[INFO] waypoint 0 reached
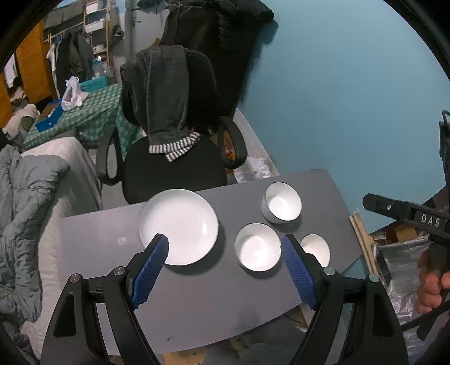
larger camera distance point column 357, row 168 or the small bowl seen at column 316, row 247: point column 357, row 168
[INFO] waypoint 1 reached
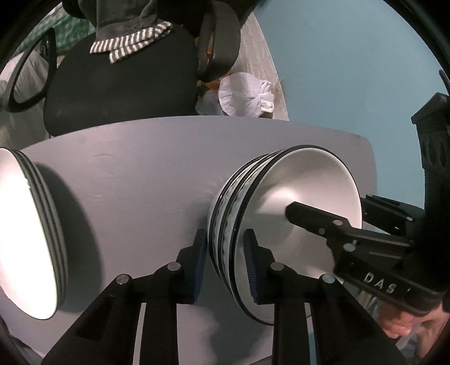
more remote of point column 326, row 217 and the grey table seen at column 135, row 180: the grey table seen at column 135, row 180
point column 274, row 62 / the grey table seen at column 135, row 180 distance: 65.5 centimetres
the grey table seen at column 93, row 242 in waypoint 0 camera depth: 32.3 centimetres
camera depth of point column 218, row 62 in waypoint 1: 23.4 centimetres
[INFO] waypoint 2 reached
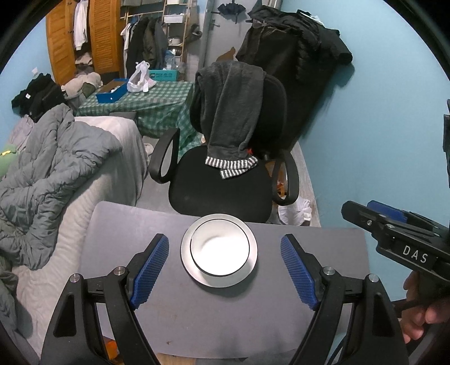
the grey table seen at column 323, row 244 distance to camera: 46.3 centimetres
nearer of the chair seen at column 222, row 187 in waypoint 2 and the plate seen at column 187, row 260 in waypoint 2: the plate
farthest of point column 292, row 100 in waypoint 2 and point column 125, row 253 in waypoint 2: point column 292, row 100 in waypoint 2
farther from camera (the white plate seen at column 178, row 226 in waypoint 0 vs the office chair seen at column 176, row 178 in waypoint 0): the office chair
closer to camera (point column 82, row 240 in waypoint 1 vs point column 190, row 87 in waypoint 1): point column 82, row 240 in waypoint 1
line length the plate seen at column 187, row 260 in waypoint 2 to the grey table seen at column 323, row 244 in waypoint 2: 41.0 centimetres
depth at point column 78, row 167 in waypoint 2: 58.6 centimetres
